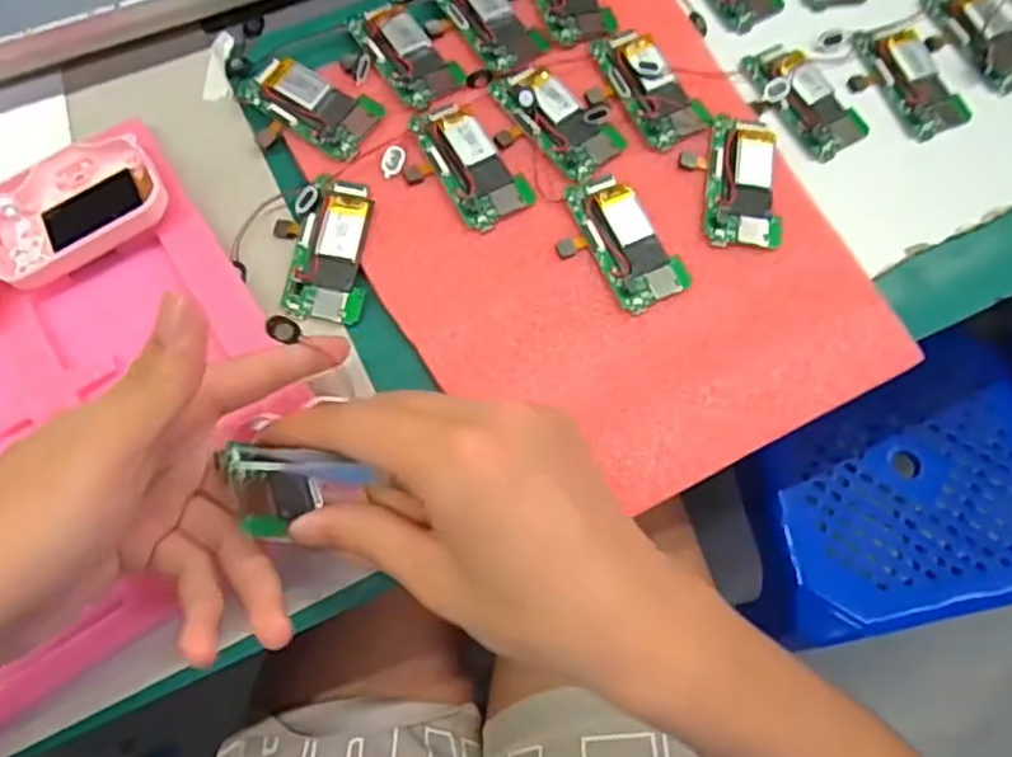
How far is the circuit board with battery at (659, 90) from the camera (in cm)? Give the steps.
Endpoints: (614, 36), (687, 138)
True size: about 6.7 cm
Apparent size = sqrt((687 - 614)^2 + (138 - 36)^2) = 125 px
Focal length: about 740 px
Distance from the camera = focal length * true size / apparent size = 740 * 6.7 / 125 = 39.7 cm
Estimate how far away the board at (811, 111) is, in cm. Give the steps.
Endpoints: (758, 53), (842, 150)
True size: about 7.0 cm
Apparent size = sqrt((842 - 758)^2 + (150 - 53)^2) = 128 px
Distance from the camera = focal length * true size / apparent size = 740 * 7.0 / 128 = 40.5 cm
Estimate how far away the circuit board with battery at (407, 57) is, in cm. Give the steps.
Endpoints: (369, 11), (443, 98)
True size: about 6.1 cm
Apparent size = sqrt((443 - 369)^2 + (98 - 11)^2) = 114 px
Distance from the camera = focal length * true size / apparent size = 740 * 6.1 / 114 = 39.6 cm
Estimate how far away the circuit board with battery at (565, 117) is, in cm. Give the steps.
Endpoints: (518, 72), (604, 165)
True size: about 6.6 cm
Apparent size = sqrt((604 - 518)^2 + (165 - 72)^2) = 127 px
Distance from the camera = focal length * true size / apparent size = 740 * 6.6 / 127 = 38.5 cm
